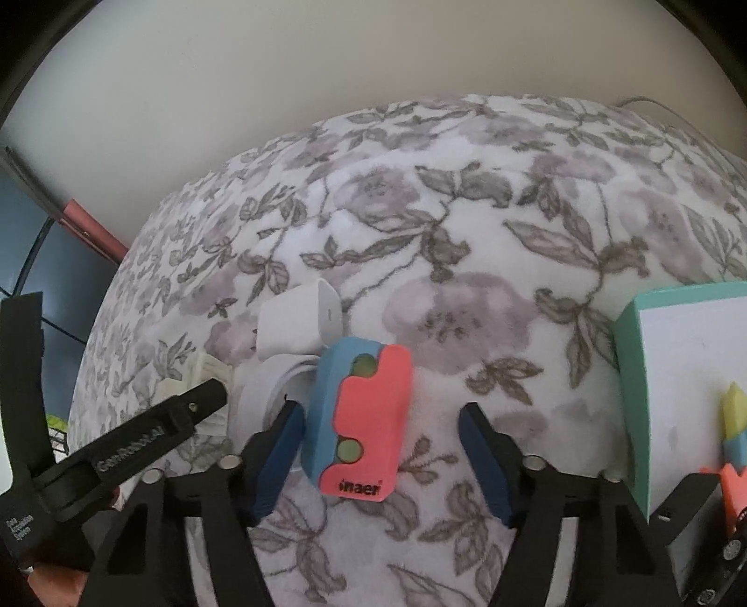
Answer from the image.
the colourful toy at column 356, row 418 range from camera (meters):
0.11
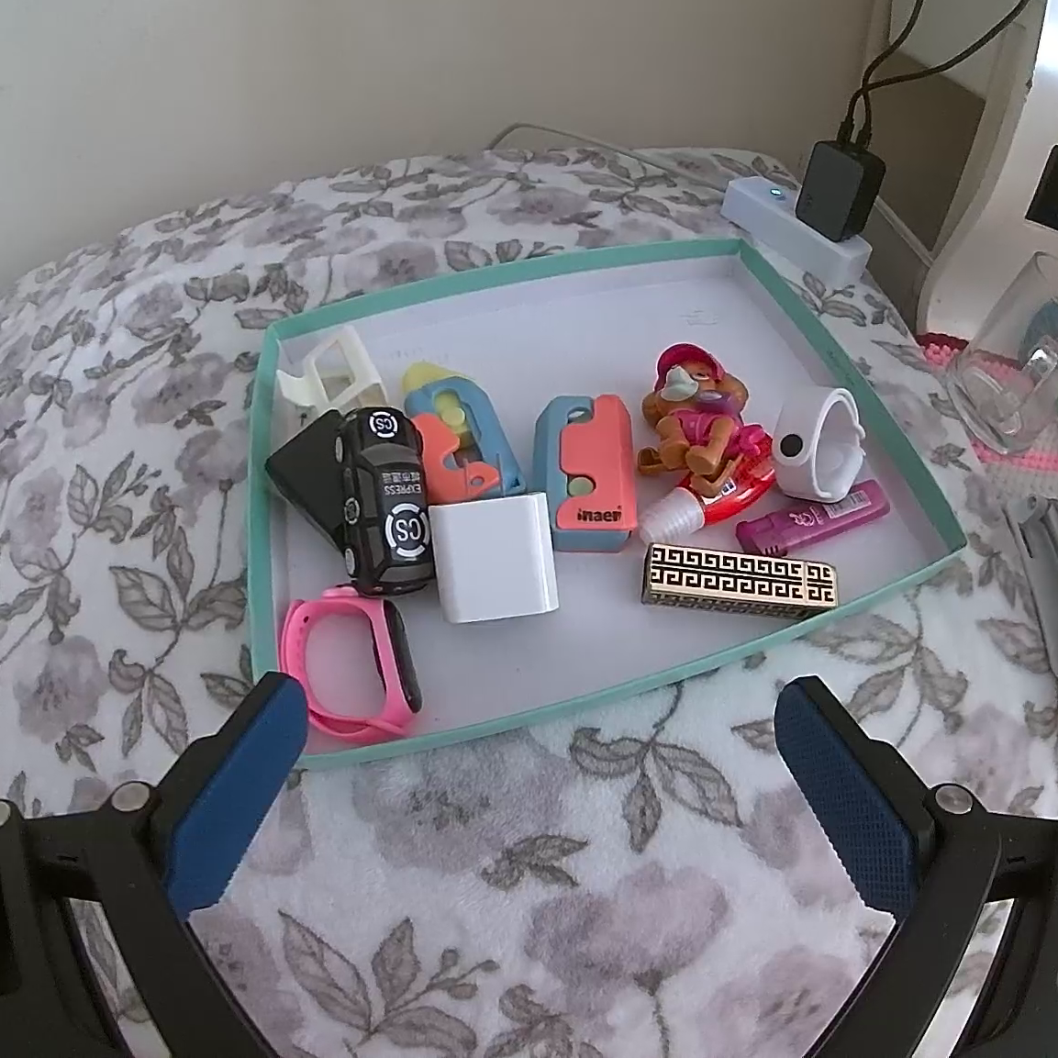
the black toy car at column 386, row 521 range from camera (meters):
0.19
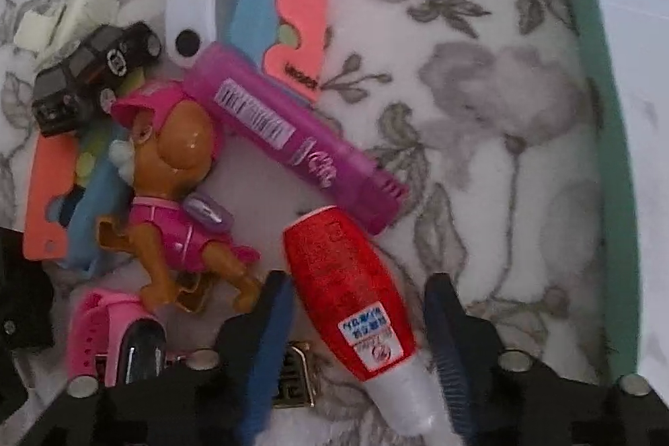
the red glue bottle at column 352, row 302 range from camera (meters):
0.11
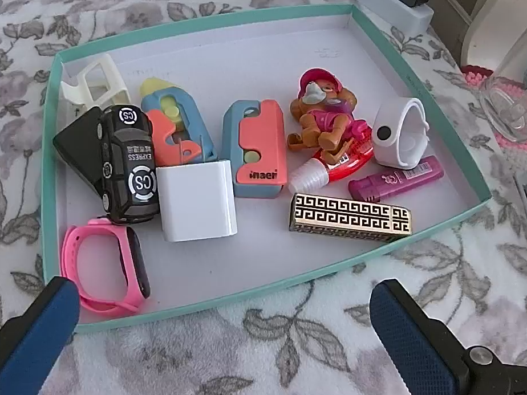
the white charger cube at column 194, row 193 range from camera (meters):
0.19
